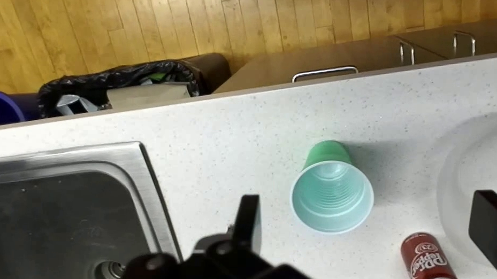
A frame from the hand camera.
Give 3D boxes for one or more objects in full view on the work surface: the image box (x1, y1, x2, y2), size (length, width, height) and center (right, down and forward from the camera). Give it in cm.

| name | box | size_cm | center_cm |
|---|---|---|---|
| green plastic cup | [290, 141, 374, 234] | [9.6, 8.9, 11.6] | [9.8, 4.9, 47.5] |

